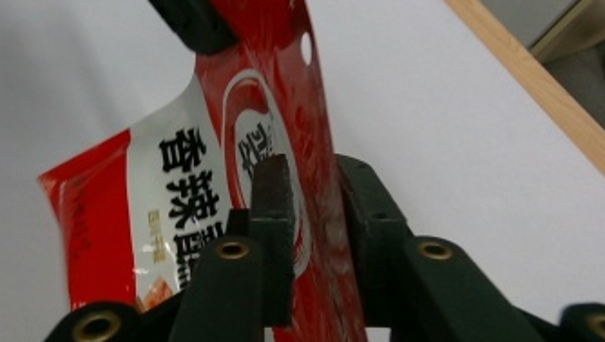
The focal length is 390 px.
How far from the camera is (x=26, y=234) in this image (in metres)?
0.214

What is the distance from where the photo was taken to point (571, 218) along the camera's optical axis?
0.334 meters

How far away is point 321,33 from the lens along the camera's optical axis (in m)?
0.367

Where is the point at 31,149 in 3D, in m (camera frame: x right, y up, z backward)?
(-0.173, 0.014, -0.238)

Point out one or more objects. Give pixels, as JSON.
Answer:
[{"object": "packet", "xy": [191, 181]}]

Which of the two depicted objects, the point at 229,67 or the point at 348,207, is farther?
the point at 229,67

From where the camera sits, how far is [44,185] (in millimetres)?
225

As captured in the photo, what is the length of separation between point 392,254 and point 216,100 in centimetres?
12.4

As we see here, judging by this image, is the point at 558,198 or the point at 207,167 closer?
the point at 207,167

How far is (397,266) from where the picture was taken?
0.239 ft

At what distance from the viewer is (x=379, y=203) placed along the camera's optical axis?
84mm

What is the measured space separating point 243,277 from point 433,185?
27.2cm

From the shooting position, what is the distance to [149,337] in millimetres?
61

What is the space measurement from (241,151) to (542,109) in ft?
1.147

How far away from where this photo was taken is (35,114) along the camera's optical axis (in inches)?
9.84

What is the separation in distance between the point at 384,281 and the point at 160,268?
142mm

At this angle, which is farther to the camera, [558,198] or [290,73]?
[558,198]

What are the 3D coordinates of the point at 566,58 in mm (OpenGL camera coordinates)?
(1017, 436, -1581)
